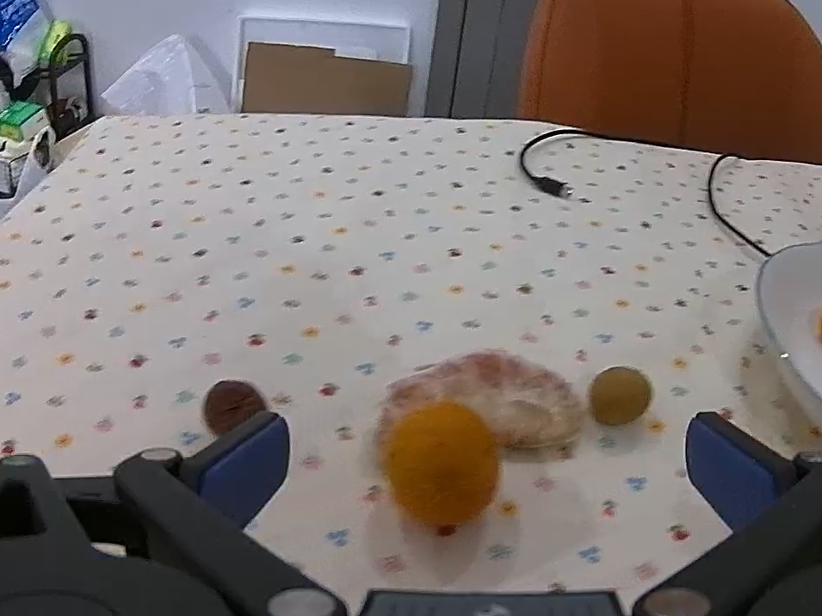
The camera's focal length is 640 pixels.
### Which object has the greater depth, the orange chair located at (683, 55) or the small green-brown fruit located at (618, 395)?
The farther one is the orange chair.

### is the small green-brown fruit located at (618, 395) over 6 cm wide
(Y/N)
N

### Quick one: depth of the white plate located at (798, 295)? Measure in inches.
The white plate located at (798, 295) sits about 13.1 in away.

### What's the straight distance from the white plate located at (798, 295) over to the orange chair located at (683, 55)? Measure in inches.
My estimate is 16.6 in.

